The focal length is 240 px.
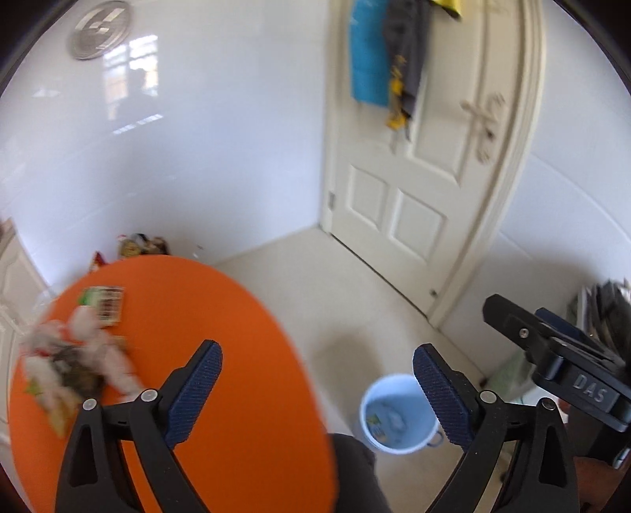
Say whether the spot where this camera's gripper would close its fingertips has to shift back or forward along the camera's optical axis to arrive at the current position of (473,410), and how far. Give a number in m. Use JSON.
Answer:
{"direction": "back", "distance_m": 0.079}

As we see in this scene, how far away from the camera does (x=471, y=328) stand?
3.055 feet

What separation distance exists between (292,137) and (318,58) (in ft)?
1.442

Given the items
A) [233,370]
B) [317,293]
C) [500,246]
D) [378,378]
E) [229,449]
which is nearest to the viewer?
[229,449]

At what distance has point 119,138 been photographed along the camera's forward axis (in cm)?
65.9

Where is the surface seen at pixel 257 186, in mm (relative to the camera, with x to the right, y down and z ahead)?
(-274, -385, 1184)

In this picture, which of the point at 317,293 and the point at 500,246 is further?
the point at 317,293

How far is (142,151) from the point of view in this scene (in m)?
0.757

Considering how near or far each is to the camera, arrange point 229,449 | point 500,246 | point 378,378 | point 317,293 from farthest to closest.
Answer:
point 317,293 → point 378,378 → point 500,246 → point 229,449

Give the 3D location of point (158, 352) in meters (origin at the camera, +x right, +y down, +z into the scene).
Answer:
(-0.209, 0.125, 0.269)

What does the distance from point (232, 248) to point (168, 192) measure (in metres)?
0.510

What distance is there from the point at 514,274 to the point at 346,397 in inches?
32.07

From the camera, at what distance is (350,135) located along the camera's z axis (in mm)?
1197

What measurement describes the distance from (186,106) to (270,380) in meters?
1.023

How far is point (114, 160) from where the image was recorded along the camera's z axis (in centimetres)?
70.1

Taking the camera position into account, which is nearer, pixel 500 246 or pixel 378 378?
pixel 500 246

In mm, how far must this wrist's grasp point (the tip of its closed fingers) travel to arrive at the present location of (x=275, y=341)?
184

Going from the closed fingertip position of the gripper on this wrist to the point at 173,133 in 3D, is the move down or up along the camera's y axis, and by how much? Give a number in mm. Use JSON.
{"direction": "up", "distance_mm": 570}

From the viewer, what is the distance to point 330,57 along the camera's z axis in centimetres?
86.9

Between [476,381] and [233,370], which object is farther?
[476,381]

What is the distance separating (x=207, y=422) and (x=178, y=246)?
3.698 feet

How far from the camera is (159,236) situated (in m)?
1.050

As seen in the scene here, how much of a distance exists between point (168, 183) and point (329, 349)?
3.401 ft

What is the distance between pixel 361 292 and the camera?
4.079 feet

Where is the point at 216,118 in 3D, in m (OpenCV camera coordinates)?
(-0.404, -0.610, 0.854)

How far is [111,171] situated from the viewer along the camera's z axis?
716 millimetres

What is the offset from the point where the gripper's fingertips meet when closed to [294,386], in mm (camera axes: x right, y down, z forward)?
(-19, 110, 125)
